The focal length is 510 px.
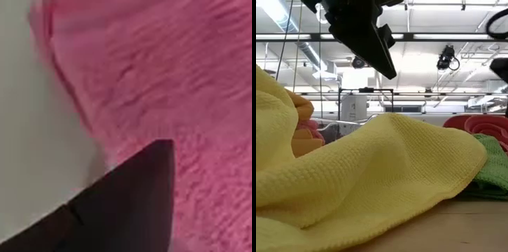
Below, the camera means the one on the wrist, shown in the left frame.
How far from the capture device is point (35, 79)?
0.493 feet

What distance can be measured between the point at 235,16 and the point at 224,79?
0.02 metres

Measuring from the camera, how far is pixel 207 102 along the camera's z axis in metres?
0.12

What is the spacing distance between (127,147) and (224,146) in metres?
0.03

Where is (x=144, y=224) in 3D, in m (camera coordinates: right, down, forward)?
(0.003, 0.015, 0.082)

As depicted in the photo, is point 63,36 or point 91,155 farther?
point 91,155

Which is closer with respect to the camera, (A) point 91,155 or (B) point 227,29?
(B) point 227,29

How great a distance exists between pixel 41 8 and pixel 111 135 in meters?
0.04

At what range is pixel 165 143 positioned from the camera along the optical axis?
10.4 cm

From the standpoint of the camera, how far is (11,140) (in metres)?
0.15

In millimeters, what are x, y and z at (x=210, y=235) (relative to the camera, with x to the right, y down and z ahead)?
(23, 29, 138)

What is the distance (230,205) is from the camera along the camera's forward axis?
0.445ft

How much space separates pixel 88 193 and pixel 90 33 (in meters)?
0.05

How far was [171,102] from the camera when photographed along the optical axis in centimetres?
12.5

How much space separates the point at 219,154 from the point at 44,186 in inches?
2.00

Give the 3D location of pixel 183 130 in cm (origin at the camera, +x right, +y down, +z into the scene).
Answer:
(1.5, 0.1, 12.9)

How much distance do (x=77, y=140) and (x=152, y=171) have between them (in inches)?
2.56

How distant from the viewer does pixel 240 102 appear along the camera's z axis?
12.5cm

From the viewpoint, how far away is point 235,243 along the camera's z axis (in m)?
0.14

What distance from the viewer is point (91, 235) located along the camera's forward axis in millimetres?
69
